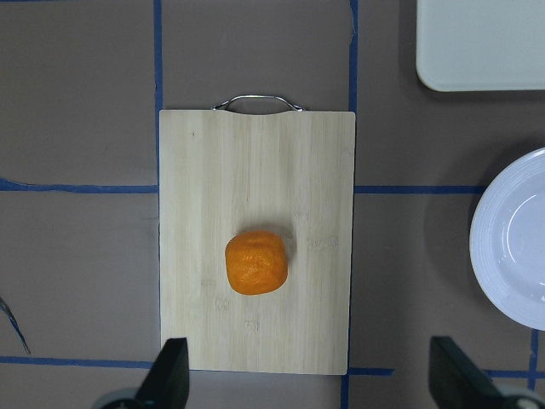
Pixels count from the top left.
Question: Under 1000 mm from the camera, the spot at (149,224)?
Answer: yes

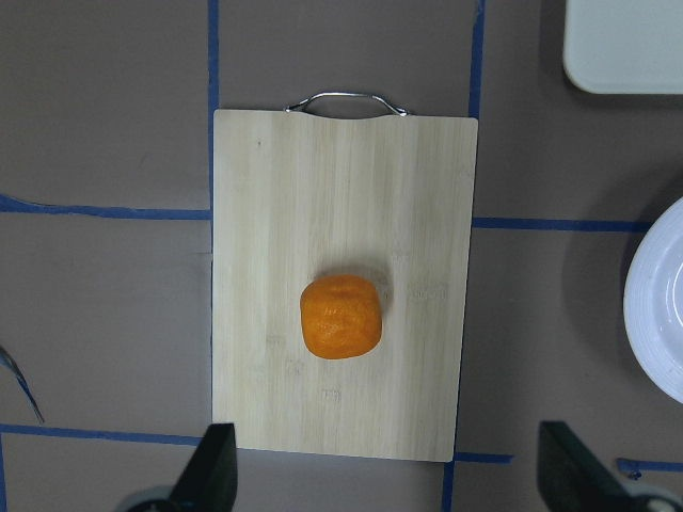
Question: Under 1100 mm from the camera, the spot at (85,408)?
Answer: yes

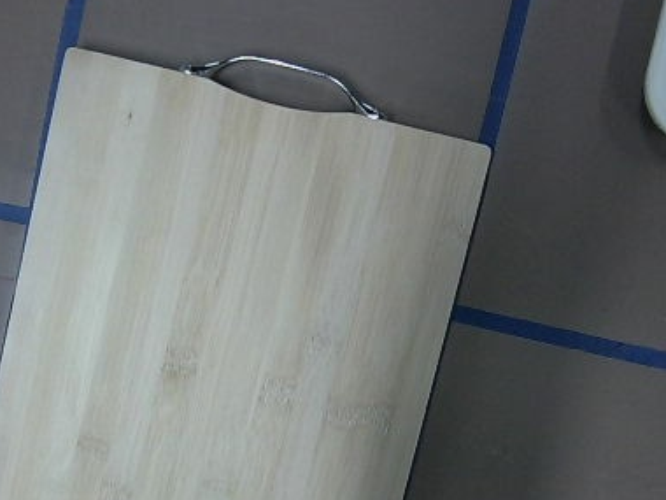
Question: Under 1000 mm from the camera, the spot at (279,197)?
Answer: yes

